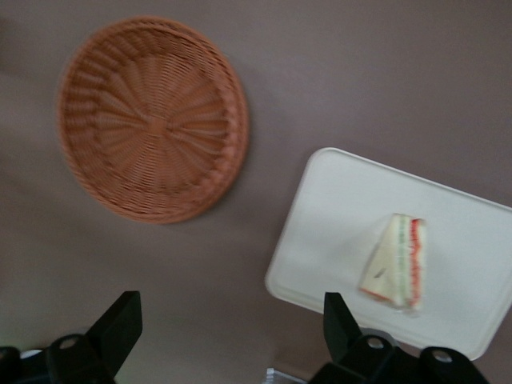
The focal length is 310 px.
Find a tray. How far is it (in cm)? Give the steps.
Position in the image: (335, 209)
Edge pixels: (375, 328), (426, 179)
Apparent span = sqrt((426 - 375)^2 + (328 - 179)^2) = 157 px
True span: about 26.2 cm
Depth = focal length * true span / apparent span = 310 * 26.2 / 157 = 51.7 cm
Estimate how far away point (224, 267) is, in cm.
53.7
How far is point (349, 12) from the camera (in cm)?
44.6
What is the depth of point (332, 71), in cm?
46.3
